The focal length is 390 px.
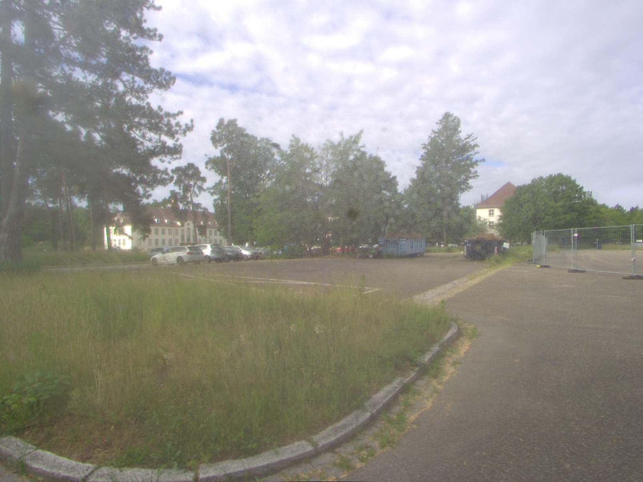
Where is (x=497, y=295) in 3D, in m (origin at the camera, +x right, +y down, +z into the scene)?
(5.10, 1.51, 11.42)

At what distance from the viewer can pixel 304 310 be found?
6050 mm

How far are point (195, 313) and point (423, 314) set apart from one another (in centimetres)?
395

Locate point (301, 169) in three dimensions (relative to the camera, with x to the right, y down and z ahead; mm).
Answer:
(-1791, -6023, 34521)

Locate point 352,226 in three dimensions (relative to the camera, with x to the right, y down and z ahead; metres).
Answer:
(2.57, -1.17, 33.32)

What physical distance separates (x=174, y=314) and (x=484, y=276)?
50.1 ft

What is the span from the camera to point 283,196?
33.0 m

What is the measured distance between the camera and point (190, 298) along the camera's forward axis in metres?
7.52

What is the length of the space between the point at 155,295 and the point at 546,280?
1434 cm

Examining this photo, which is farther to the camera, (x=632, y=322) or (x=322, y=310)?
(x=632, y=322)

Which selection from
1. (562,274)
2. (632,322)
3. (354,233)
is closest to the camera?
(632,322)

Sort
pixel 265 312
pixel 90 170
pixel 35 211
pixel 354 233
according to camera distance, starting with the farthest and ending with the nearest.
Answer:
pixel 35 211, pixel 354 233, pixel 90 170, pixel 265 312

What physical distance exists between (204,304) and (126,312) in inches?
51.7

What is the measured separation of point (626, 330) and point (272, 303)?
5.93 m

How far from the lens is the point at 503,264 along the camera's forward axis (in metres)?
26.0

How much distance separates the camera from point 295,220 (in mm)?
32889

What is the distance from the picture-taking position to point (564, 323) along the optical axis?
735cm

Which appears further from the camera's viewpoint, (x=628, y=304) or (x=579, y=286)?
(x=579, y=286)

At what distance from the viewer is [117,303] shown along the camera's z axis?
6246 millimetres

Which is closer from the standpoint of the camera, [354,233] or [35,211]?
[354,233]

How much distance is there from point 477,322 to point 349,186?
1059 inches

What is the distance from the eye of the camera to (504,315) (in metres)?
8.23

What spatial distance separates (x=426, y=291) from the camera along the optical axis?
12699mm
